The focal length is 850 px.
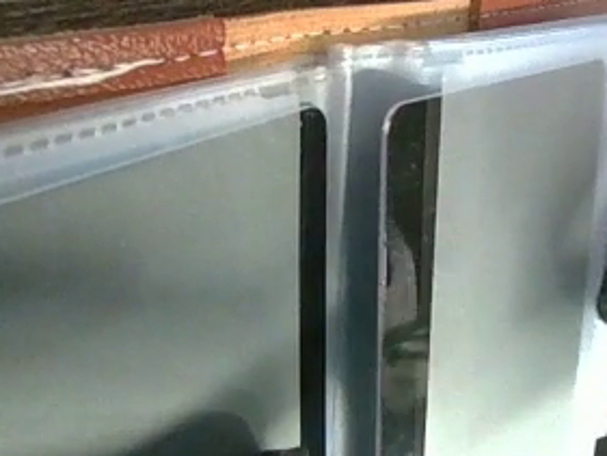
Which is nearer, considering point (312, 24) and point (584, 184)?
point (312, 24)

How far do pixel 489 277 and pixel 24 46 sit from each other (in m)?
0.071

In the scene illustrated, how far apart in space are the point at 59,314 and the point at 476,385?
0.228ft

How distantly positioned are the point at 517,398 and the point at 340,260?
0.174ft

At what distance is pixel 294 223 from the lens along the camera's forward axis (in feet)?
0.294

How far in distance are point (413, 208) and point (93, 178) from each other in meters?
0.042

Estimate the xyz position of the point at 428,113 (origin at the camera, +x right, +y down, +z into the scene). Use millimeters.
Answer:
(15, -13, 98)

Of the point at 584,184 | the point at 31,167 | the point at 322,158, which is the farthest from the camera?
the point at 584,184

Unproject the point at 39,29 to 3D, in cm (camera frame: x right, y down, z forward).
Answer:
(-2.1, -1.6, 7.1)

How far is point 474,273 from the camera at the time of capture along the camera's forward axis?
0.114 metres

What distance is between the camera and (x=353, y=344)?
10.1 cm

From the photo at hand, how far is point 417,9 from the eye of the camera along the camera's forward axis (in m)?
0.107

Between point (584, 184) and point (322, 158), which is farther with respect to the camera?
point (584, 184)

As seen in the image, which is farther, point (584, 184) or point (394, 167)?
point (584, 184)

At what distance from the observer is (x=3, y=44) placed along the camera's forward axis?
2.66 inches

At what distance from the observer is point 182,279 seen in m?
0.080

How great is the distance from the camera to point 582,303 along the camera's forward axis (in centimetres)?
14.3

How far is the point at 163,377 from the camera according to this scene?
81 millimetres

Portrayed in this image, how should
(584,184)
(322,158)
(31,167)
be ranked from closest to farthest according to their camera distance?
1. (31,167)
2. (322,158)
3. (584,184)

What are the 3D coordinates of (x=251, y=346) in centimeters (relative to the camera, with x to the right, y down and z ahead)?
(-0.5, 1.2, 8.9)

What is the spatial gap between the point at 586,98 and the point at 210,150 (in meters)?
0.070

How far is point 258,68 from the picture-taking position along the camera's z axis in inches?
3.33
